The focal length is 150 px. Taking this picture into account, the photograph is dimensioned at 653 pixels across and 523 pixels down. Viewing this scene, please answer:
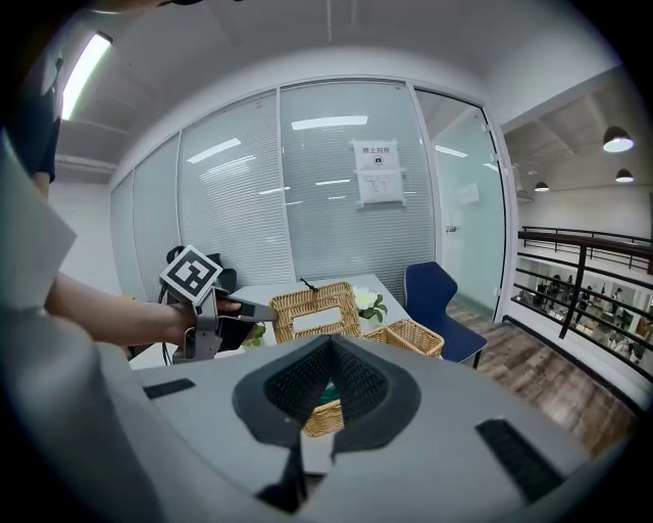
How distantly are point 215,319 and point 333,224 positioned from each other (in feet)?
3.15

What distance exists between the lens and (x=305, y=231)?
42.23 inches

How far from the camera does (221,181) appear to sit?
40.36 inches

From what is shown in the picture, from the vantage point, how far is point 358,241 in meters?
1.07

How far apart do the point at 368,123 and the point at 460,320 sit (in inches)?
87.39

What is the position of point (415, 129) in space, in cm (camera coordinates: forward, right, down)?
(91.3, 68.0, -104.0)

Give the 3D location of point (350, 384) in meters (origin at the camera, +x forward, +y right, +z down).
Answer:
(0.080, 0.012, 0.077)

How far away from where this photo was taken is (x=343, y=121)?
0.93m

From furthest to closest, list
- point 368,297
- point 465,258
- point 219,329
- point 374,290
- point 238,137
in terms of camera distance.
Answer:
point 465,258, point 238,137, point 374,290, point 368,297, point 219,329

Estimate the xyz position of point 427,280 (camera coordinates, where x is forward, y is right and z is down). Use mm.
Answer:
(910, 633, 134)

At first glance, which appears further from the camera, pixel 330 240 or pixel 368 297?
pixel 330 240

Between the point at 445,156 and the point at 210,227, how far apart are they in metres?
2.87

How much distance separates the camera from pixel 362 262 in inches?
43.06

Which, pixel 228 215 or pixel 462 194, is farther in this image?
pixel 462 194

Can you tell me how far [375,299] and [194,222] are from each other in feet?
5.10

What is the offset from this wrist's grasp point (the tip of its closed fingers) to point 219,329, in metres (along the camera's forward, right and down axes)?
(0.089, -0.163, 0.054)

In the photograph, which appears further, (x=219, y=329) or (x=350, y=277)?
(x=350, y=277)

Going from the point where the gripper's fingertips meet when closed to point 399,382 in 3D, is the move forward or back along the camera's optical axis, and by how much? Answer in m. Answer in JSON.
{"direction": "back", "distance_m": 0.055}

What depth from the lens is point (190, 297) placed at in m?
0.15

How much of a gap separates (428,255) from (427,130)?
1.03 meters

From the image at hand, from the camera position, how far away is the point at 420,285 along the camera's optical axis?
2.932 feet

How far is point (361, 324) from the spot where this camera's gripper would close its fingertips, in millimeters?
375

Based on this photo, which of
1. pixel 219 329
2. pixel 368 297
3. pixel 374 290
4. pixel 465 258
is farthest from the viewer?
pixel 465 258

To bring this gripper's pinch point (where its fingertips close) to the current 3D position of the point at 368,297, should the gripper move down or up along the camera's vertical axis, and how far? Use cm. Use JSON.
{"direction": "down", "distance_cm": 5.3}

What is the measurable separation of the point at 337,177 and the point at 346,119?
50.1cm

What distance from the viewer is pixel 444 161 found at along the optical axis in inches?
64.59

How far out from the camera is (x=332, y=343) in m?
0.10
